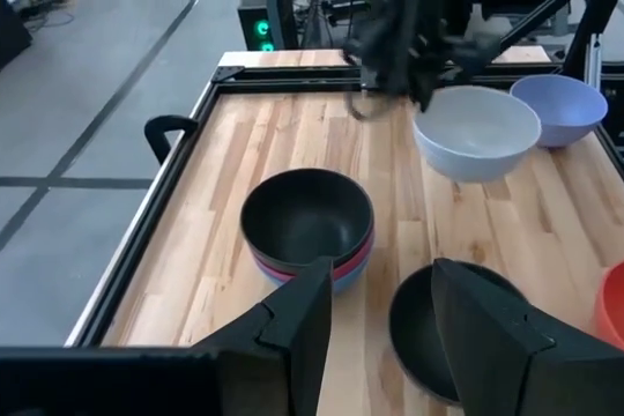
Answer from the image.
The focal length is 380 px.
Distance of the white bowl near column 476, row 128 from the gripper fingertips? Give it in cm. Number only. 42.0
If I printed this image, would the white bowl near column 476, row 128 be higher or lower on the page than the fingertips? higher
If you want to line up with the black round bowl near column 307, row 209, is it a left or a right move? left
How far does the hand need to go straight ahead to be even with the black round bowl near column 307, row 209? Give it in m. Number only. 0.376
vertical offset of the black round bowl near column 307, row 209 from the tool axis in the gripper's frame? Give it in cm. 11.4 down
